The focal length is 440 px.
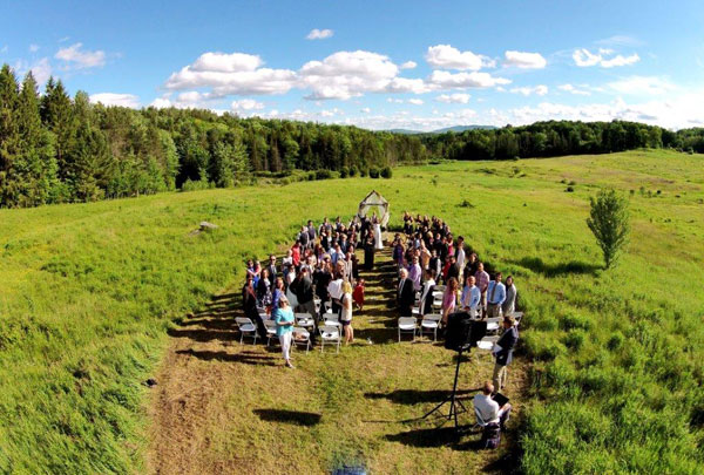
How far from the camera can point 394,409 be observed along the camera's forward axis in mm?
9422

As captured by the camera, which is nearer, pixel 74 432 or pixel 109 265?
pixel 74 432

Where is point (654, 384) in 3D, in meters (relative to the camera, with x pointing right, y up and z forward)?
(6.87, -3.34, 9.97)

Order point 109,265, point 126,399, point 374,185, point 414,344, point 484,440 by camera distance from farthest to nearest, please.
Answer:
point 374,185 → point 109,265 → point 414,344 → point 126,399 → point 484,440

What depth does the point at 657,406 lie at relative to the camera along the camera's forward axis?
9.34 m

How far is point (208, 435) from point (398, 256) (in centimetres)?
1010

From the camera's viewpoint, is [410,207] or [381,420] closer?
[381,420]

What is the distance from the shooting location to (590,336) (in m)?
12.3

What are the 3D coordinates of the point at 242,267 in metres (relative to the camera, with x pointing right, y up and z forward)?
(-5.03, -1.40, 20.11)

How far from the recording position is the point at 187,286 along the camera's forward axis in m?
17.4

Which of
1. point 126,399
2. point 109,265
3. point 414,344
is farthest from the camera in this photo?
point 109,265

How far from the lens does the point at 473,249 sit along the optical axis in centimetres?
2205

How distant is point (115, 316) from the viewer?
15086mm

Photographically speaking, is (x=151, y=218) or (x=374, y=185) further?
(x=374, y=185)

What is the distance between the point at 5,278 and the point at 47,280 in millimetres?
2359

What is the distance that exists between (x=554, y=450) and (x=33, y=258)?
27.1m

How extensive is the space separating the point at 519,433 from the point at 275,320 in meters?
6.02

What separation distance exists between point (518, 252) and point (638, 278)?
5.27 metres

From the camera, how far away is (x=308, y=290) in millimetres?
12344

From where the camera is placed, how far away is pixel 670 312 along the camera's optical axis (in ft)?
46.9

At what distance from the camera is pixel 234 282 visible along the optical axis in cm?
1841

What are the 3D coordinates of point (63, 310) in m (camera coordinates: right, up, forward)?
(-10.40, -2.63, 15.83)

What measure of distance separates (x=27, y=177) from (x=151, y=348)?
173 ft
